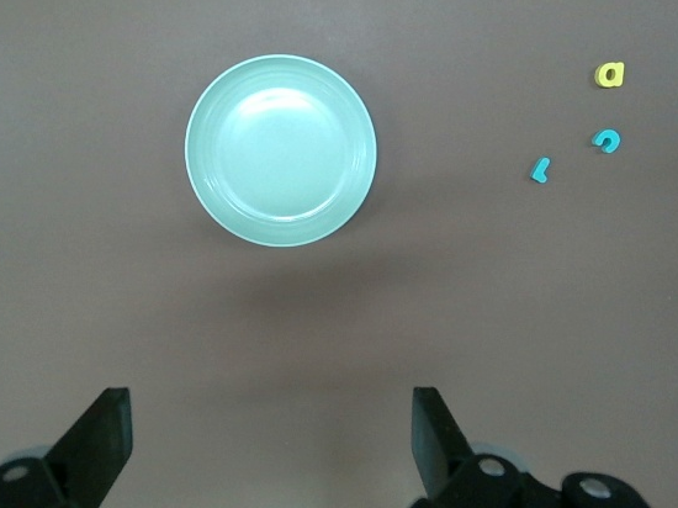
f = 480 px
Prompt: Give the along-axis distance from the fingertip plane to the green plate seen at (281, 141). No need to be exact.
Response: 0.35 metres or so.

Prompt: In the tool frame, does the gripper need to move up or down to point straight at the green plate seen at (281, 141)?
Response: Shift up.

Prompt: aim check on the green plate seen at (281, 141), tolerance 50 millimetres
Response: no

